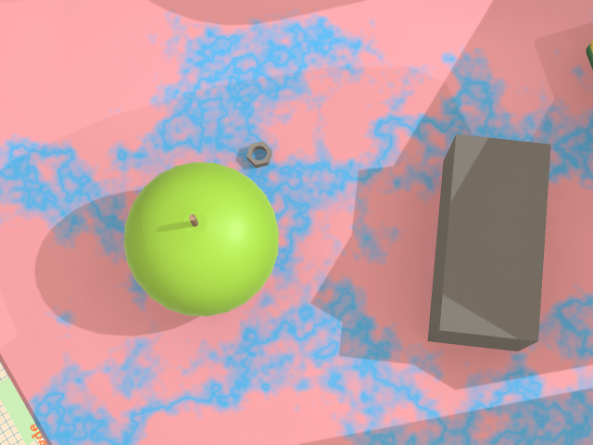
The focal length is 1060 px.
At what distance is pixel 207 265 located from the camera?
39.1 centimetres

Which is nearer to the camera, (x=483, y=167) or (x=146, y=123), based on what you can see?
(x=483, y=167)

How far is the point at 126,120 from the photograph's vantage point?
1.507ft

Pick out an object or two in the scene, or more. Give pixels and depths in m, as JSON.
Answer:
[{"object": "block", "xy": [490, 244], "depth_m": 0.408}]

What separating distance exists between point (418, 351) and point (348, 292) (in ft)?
0.124

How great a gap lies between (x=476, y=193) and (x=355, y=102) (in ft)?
0.255

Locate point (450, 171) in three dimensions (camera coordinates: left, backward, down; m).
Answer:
(-0.062, -0.422, -0.021)

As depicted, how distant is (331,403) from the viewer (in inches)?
17.03

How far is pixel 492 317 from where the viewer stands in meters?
0.402

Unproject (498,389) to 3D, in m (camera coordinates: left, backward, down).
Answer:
(-0.083, -0.433, 0.069)

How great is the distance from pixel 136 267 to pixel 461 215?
0.417ft

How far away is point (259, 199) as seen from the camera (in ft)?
1.337

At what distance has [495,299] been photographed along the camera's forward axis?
403 millimetres

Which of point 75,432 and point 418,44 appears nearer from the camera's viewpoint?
point 75,432

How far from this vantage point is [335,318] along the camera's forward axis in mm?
440

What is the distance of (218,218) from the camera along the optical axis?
393 mm

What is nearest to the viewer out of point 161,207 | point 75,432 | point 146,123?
point 161,207
